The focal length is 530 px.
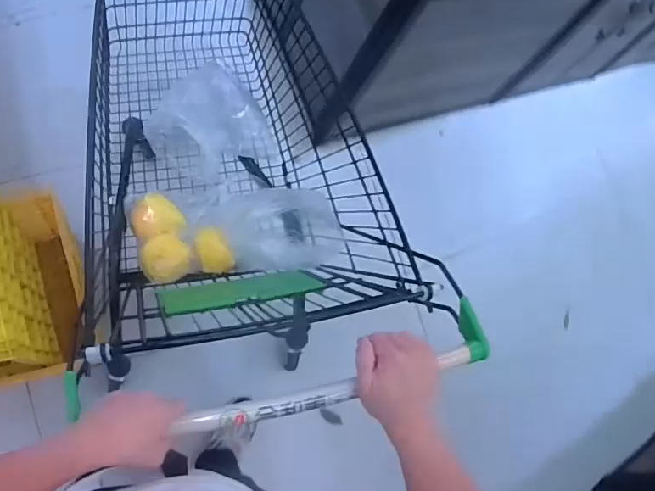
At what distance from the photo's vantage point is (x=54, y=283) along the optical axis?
143.7 cm

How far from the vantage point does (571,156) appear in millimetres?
2042

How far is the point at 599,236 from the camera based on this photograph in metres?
1.951

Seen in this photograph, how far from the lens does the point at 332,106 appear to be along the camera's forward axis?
1534 mm

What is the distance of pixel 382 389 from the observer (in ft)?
1.929

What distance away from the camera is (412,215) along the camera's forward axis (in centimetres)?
175.2

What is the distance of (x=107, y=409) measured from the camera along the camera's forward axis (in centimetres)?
46.8

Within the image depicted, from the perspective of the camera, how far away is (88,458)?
1.465ft

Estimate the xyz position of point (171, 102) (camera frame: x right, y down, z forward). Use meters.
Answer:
(-0.331, -0.305, 1.058)

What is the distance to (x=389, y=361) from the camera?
1.957ft
